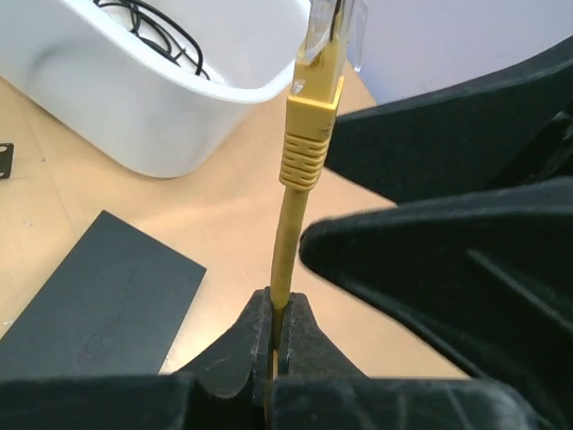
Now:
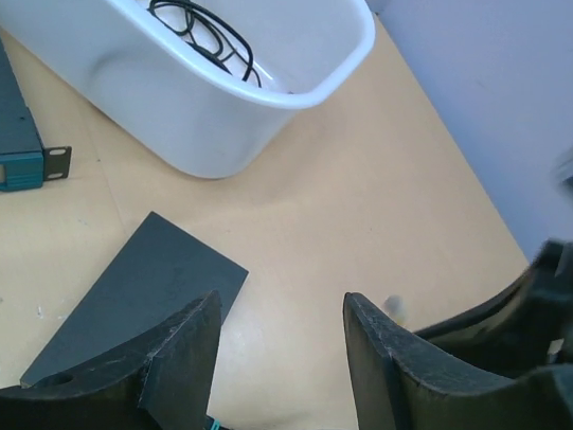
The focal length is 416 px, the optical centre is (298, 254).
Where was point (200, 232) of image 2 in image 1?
[155, 231]
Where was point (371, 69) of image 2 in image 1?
hidden
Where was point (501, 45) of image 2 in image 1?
[441, 49]
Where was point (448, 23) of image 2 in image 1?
[391, 29]
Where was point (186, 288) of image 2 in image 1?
[142, 287]
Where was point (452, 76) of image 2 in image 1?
[398, 79]
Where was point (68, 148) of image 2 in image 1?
[9, 145]
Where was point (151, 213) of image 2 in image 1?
[103, 212]
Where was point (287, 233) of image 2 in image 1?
[244, 231]
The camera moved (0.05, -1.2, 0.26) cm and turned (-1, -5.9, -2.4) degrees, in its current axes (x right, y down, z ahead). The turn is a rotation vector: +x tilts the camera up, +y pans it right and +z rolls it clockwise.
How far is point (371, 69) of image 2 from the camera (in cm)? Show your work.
Same point in image 1: hidden, so can't triangulate
Depth by eye: about 69.2 cm
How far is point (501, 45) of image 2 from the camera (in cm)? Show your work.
Same point in image 1: (441, 49)
Lens distortion: small
Corrected for the turn = (441, 49) rotated by (1, 5.9, 2.4) degrees = (502, 38)
Disparity in y = 38 - 45 = -7 px, too small to triangulate
Depth by eye: about 66.7 cm
